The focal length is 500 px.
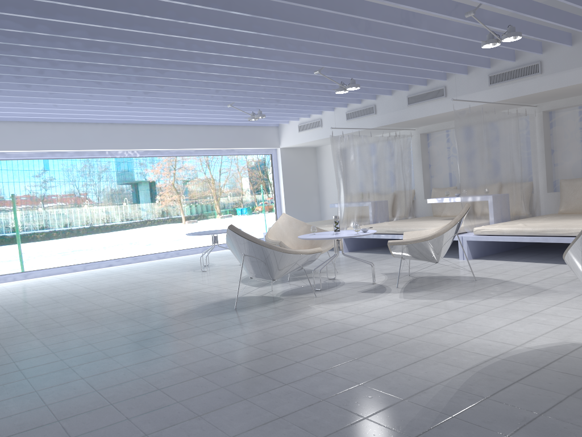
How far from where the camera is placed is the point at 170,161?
1115cm

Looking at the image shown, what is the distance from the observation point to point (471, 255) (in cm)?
623

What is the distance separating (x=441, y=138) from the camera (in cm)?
893

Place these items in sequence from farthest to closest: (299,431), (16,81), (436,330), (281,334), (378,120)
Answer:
(378,120) > (16,81) > (281,334) > (436,330) > (299,431)

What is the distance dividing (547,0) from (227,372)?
19.5 feet

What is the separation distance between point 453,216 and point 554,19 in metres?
3.87

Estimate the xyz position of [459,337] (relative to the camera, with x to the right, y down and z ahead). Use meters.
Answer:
(1.06, 0.74, 3.16)

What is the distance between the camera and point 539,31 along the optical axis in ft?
18.0

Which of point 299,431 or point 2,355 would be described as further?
point 2,355

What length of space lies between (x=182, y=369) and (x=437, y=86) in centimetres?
604

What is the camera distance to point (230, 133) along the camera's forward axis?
32.9ft

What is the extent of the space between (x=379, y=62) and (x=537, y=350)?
13.5 feet

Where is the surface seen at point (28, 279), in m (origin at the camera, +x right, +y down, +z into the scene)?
(-4.15, 0.95, 7.95)

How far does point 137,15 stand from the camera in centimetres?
389

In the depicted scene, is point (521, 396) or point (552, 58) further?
point (552, 58)

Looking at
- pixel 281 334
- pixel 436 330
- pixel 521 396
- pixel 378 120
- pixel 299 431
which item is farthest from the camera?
pixel 378 120

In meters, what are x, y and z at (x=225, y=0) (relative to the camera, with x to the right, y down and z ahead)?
(-0.51, -1.70, 3.94)

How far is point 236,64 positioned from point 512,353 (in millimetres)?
4172

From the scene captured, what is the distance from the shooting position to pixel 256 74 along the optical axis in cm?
620

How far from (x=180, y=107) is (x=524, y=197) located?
527cm

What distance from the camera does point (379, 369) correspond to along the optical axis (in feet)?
8.93

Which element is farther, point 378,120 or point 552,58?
point 378,120

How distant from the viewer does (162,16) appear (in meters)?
4.00
